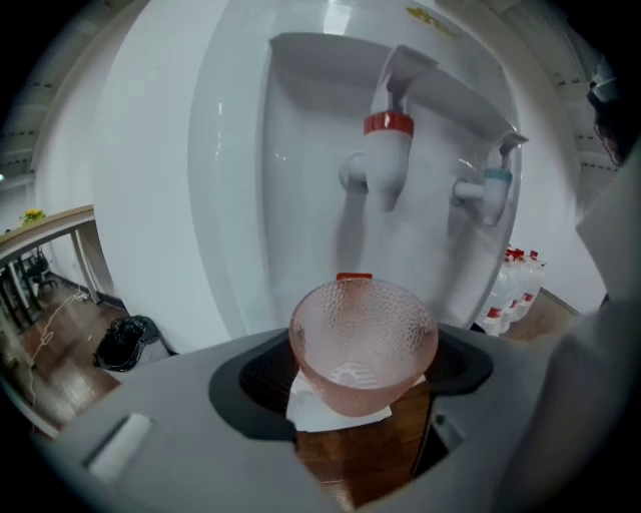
Input: How far into the scene is point (190, 301), counting from the camera?
(A) 6.7 centimeters
(B) 3.2 centimeters
(C) 29.4 centimeters
(D) 14.0 centimeters
Output: (C)
Input: Please compare point (424, 334) and point (339, 338) and say which is nearer to the camera.
(A) point (424, 334)
(B) point (339, 338)
Output: (A)
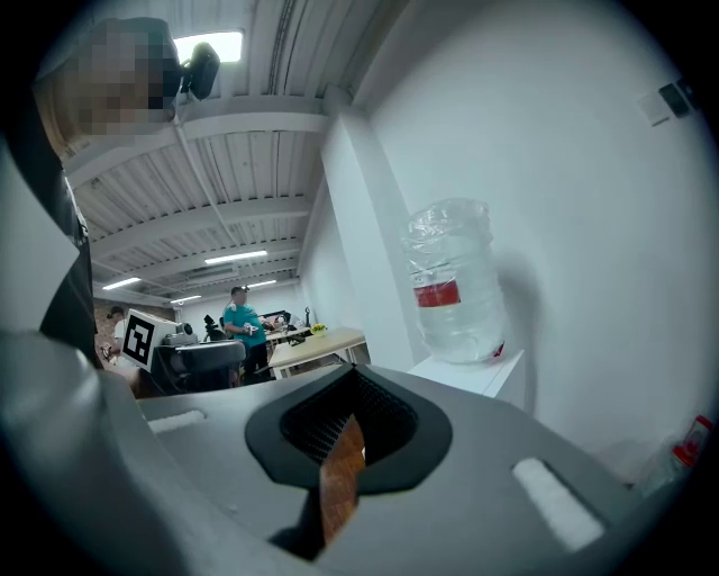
Input: How far into the scene is the bottle seen at (453, 287), counting from the camera?
(A) 21.4 centimeters
(B) 37.8 centimeters
Output: (B)
Input: Please compare point (308, 227) and point (375, 200) and say which is nearer to the camera.
(A) point (308, 227)
(B) point (375, 200)
Output: (B)
